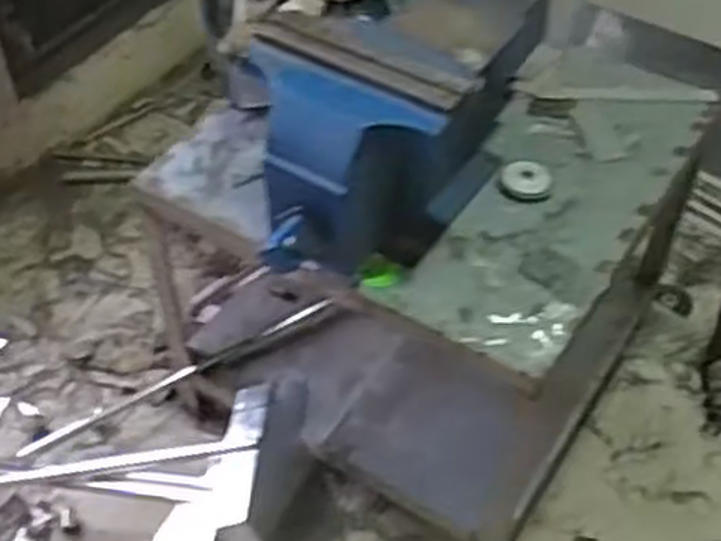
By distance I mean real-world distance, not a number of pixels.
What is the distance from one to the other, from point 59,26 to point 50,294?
0.598m

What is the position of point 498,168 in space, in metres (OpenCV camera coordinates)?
(0.184, -0.136, 1.346)

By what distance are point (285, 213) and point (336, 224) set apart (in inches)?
2.58

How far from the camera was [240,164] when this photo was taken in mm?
1361

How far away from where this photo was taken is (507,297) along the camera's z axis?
1.252m

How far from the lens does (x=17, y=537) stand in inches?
61.33

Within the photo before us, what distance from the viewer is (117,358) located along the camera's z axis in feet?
5.826

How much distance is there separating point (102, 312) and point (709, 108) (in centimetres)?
110.4

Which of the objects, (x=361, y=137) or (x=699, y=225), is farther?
(x=699, y=225)

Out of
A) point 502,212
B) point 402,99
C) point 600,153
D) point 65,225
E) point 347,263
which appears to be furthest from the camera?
point 65,225

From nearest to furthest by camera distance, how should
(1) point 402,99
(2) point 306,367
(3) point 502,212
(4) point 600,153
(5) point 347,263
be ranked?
1. (1) point 402,99
2. (5) point 347,263
3. (3) point 502,212
4. (4) point 600,153
5. (2) point 306,367

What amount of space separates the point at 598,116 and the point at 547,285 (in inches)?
12.93

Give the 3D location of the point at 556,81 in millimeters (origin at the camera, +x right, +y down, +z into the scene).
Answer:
(284, -273, 1465)

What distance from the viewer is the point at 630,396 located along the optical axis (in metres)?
1.719

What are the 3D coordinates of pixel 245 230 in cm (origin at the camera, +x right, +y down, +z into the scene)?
(-15.4, -5.4, 132.6)

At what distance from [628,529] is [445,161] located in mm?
711

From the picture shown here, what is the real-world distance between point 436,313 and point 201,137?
17.39 inches

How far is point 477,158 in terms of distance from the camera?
4.445ft

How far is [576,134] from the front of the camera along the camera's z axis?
1.394 meters

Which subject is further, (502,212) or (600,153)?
(600,153)

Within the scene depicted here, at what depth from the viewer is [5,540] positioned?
1553 mm

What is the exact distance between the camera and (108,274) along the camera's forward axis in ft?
6.265
